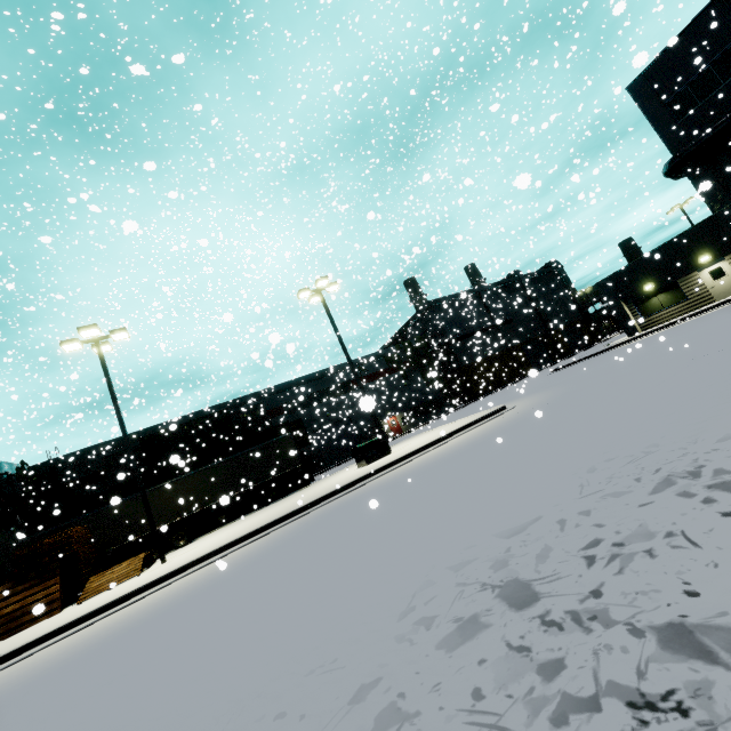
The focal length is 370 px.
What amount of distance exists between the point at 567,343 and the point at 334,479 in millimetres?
57273

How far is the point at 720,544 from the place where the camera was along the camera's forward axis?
217cm

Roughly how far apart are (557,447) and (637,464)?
227 centimetres

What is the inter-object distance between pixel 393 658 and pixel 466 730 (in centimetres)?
85

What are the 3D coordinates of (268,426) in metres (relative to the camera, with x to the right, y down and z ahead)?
(-8.51, 5.39, 32.22)

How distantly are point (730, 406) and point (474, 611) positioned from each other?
13.8 feet

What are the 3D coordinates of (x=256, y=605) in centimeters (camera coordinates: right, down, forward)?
(-144, 318, 483)

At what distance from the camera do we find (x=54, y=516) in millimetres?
31719

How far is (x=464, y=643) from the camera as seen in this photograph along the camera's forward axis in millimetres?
2297

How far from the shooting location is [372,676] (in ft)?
7.73

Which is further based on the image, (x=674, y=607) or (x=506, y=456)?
(x=506, y=456)

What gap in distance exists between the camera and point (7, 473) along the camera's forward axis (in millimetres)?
28266

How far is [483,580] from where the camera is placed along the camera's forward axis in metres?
2.93

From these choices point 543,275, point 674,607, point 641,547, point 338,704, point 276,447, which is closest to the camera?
point 674,607

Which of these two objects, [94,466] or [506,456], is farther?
[94,466]

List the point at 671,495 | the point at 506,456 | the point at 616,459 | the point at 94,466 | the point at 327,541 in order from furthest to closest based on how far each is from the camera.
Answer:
the point at 94,466 → the point at 506,456 → the point at 327,541 → the point at 616,459 → the point at 671,495

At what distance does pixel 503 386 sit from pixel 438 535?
51802mm

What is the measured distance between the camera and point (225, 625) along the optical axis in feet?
15.2

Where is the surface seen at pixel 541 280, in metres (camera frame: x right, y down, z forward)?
(31.56, -15.22, 65.38)

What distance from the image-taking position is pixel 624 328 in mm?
28406

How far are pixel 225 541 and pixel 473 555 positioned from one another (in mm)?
10719

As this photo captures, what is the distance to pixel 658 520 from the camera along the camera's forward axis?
2670 mm

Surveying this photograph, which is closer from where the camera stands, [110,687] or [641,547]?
[641,547]
